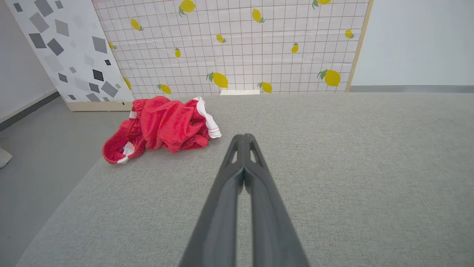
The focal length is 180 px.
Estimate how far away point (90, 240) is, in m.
0.23
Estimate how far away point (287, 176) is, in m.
0.26
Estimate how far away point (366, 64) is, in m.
0.99
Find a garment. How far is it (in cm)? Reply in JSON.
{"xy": [168, 124], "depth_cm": 29.7}
